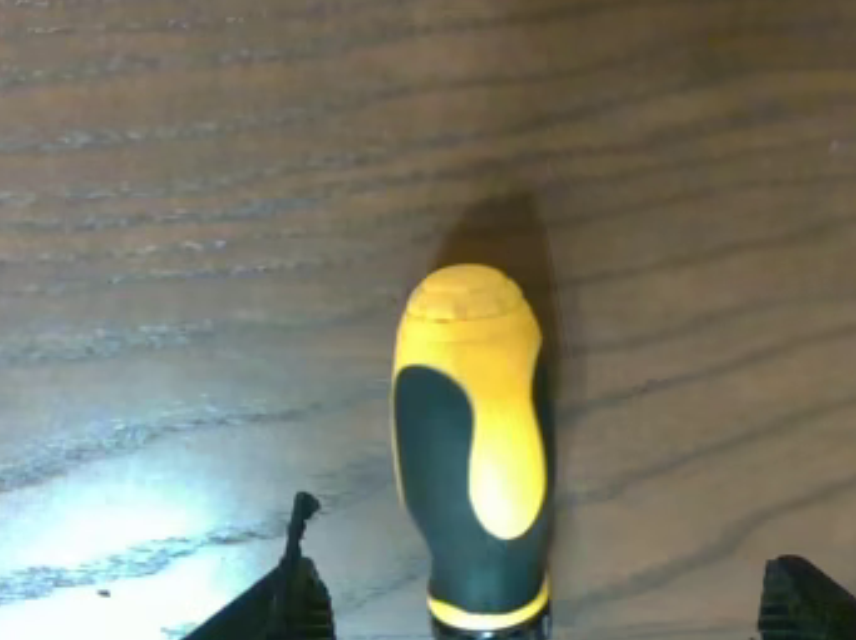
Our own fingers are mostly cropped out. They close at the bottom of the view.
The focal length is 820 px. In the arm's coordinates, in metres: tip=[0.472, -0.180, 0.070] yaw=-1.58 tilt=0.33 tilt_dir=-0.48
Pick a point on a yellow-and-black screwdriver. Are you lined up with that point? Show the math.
Yellow-and-black screwdriver: pixel (473, 415)
Going straight down, the gripper lands at: (497, 488)
Offset right in the picture ≈ -0.004 m
Offset up in the picture ≈ 0.013 m
Picture right, in the arm's axes = (cos(yaw), sin(yaw)) = (cos(-1.58), sin(-1.58)) = (-0.009, -1.000)
Picture up, in the arm's axes = (-sin(yaw), cos(yaw)) = (1.000, -0.009)
Move = offset right × picture right + offset up × picture up = -0.004 × (-0.009, -1.000) + 0.013 × (1.000, -0.009) = (0.013, 0.004) m
New position = tip + move = (0.472, -0.180) + (0.013, 0.004) = (0.485, -0.176) m
Length of the move = √(0.013² + 0.004²) = 0.014 m
Lined up (within 0.02 m)? 0.014 < 0.02, so yes
